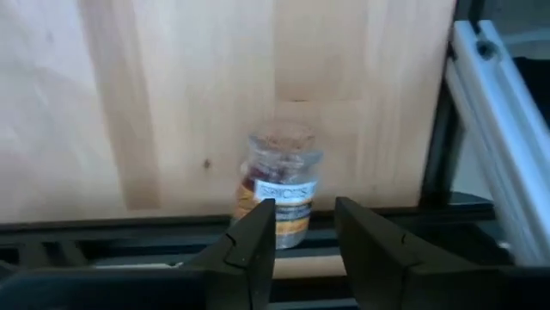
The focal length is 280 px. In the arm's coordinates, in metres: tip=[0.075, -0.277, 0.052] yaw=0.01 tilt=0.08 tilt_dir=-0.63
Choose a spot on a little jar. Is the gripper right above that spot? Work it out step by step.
Little jar: at (279, 187)
Going straight down, the gripper lands at: (295, 178)
Error right in the picture ≈ -0.008 m
Error up in the picture ≈ -0.004 m
Picture right, in the arm's axes = (cos(yaw), sin(yaw)) = (cos(0.01), sin(0.01)) = (1.000, 0.010)
Picture up, in the arm's axes = (-sin(yaw), cos(yaw)) = (-0.010, 1.000)
Move = error right × picture right + error up × picture up = -0.008 × (1.000, 0.010) + (-0.004) × (-0.010, 1.000) = (-0.008, -0.004) m
Goal = tip + move = (0.075, -0.277) + (-0.008, -0.004) = (0.067, -0.281) m
Distance to move = √((-0.008)² + (-0.004)²) = 0.009 m
Lined up (within 0.02 m)? 0.009 < 0.02, so yes
